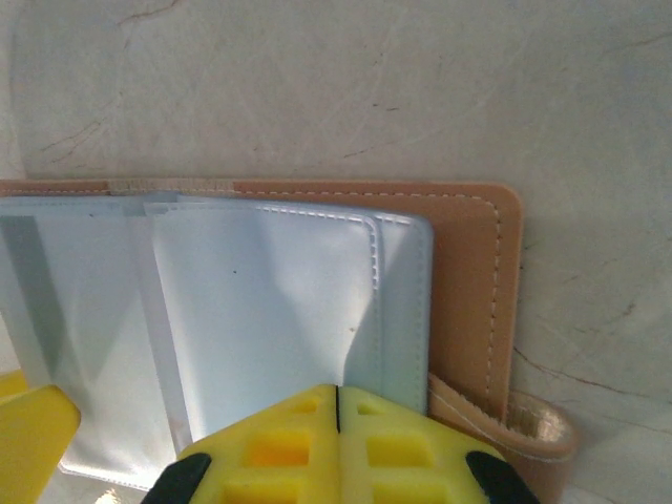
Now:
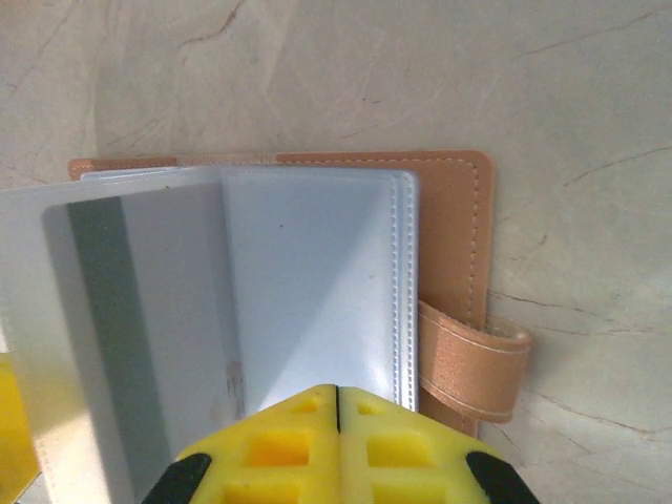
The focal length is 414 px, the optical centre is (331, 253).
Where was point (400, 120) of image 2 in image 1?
[426, 135]
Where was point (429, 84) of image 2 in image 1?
[471, 87]
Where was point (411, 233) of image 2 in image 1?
moved
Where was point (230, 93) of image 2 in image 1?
[190, 90]
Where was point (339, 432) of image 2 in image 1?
on the gripper
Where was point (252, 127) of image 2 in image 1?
[221, 136]
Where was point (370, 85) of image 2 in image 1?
[383, 85]
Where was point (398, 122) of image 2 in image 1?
[423, 138]
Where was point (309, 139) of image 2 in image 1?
[297, 155]
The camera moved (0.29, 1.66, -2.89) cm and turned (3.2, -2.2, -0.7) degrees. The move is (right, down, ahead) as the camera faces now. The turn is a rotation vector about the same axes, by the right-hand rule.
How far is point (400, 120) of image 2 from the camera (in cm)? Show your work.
In image 1: (426, 135)
Lens distortion: small
Corrected for the turn = (426, 135) rotated by (-3.2, 2.2, 0.7) degrees = (443, 160)
Disparity in x = 443 - 400 = 43 px
Pixels from centre = 443 - 331 = 112 px
Depth = (focal length * move right - pixels from centre * move ahead) / disparity = (414 * 0.29 - 112 * (-2.89)) / 43 = (120.06 - (-323.68)) / 43 = 443.74 / 43 = 10.3 cm
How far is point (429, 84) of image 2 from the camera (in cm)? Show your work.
In image 1: (471, 87)
Lens distortion: small
Corrected for the turn = (471, 87) rotated by (-3.2, 2.2, 0.7) degrees = (488, 113)
Disparity in x = 488 - 429 = 59 px
Pixels from centre = 488 - 331 = 157 px
Depth = (focal length * move right - pixels from centre * move ahead) / disparity = (414 * 0.29 - 157 * (-2.89)) / 59 = (120.06 - (-453.73)) / 59 = 573.79 / 59 = 9.7 cm
